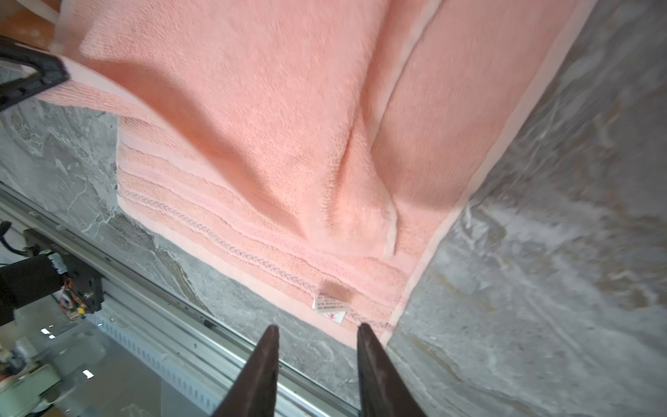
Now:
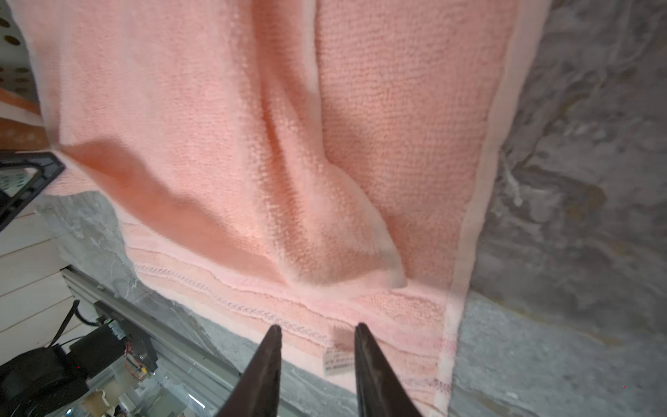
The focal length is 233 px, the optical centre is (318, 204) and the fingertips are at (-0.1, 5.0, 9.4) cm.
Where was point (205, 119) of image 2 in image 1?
[278, 98]
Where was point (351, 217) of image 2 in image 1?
[381, 209]
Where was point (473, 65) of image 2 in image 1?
[472, 150]
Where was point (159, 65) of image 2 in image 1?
[256, 42]
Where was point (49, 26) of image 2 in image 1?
out of view
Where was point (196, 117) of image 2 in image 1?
[269, 93]
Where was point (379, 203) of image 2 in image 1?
[397, 206]
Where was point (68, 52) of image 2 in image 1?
out of view
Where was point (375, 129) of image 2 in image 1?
[406, 161]
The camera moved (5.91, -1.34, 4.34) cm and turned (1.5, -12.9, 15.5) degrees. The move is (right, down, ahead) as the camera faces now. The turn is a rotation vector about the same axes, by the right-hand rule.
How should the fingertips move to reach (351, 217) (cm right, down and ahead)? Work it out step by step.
Match in image 1: (381, 209)
Lens distortion: small
Corrected for the turn = (381, 209) rotated by (-1.5, 12.9, -15.5) degrees = (441, 190)
Shift in x = 441 - 351 = 90 px
Pixels from centre = 441 - 318 = 123 px
Depth = (focal length × move right - pixels from centre × move ahead) / shift = (233 × 5.91 - 123 × 4.34) / 90 = (1377.03 - 533.82) / 90 = 843.21 / 90 = 9.4 cm
Right of the camera = (x - centre x) × depth / focal length = (351 - 318) × 9.4 / 233 = 1.3 cm
Down from the camera = (y - centre y) × depth / focal length = (217 - 204) × 9.4 / 233 = 0.5 cm
Offset = (right, down, depth) - fingertips = (1.3, 0.5, 9.4) - (-0.1, 5.0, 9.4) = (1.4, -4.5, 0.0) cm
Between the fingers? no
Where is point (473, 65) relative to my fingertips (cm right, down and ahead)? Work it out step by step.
Match in image 1: (472, 150)
Lens distortion: small
Corrected for the turn = (472, 150) rotated by (-1.5, 12.9, -15.5) degrees = (534, 92)
Shift in x = 534 - 473 = 61 px
Pixels from centre = 534 - 318 = 216 px
Depth = (focal length × move right - pixels from centre × move ahead) / shift = (233 × 5.91 - 216 × 4.34) / 61 = (1377.03 - 937.44) / 61 = 439.59 / 61 = 7.2 cm
Right of the camera ≈ 4.9 cm
Down from the camera ≈ -4.1 cm
Offset = (right, down, depth) - fingertips = (4.9, -4.1, 7.2) - (-0.1, 5.0, 9.4) = (5.0, -9.1, -2.2) cm
Between the fingers? no
